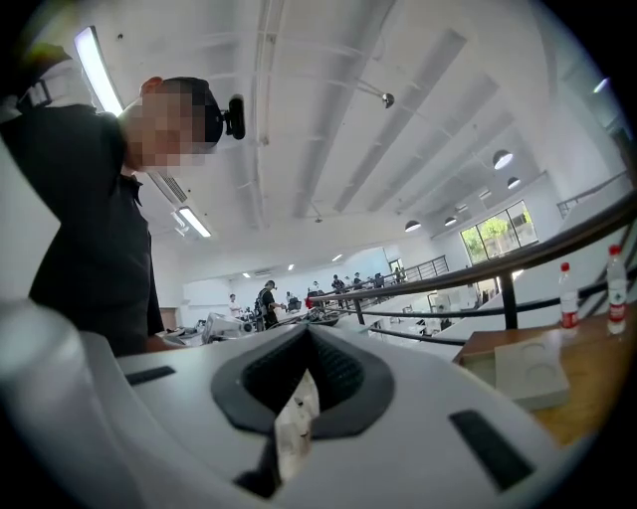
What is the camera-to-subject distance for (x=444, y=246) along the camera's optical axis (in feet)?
18.939

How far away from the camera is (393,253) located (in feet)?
19.300

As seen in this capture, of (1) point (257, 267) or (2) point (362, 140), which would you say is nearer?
(2) point (362, 140)

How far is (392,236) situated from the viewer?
553.9 centimetres

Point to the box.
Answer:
(532, 374)

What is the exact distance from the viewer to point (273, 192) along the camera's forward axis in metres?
3.491

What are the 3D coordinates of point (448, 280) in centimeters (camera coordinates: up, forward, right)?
(-14.6, 64.9, 74.4)

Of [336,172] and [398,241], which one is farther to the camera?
[398,241]

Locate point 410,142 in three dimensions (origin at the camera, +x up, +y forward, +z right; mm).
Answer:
(2778, 2841, 2457)

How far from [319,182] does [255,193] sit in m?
1.645

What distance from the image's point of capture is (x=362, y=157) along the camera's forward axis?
323.6 centimetres

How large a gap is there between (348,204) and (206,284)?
5.416 meters

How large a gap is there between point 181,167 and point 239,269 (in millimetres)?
3018

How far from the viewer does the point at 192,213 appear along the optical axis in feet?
7.287

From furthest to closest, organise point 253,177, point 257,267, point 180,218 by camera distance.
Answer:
point 257,267
point 253,177
point 180,218

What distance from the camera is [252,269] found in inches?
168.12

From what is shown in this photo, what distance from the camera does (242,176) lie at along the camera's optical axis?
8.824 ft

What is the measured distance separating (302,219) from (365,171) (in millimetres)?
2422
